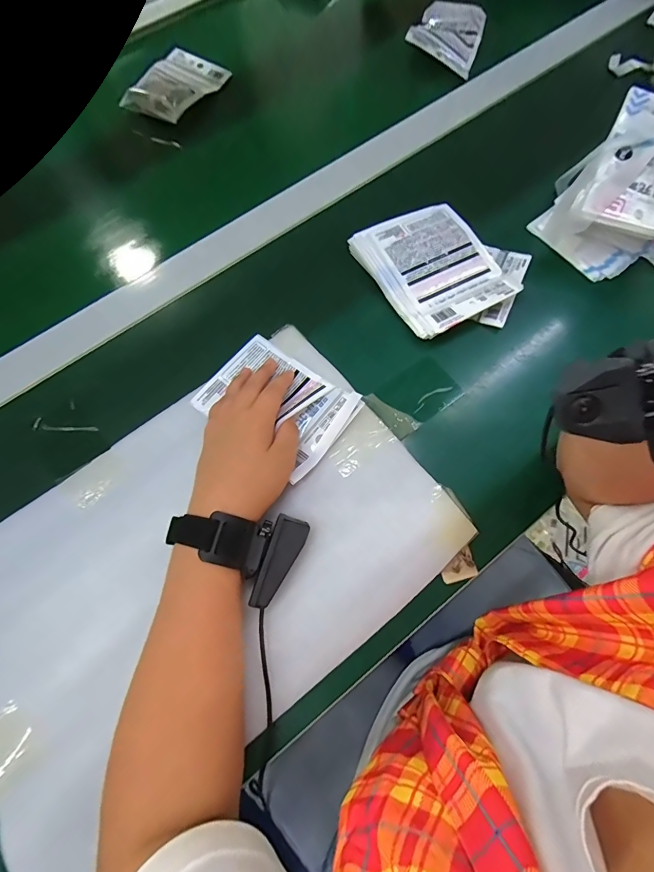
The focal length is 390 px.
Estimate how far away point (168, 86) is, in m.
0.53
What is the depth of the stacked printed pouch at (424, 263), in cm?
41.7
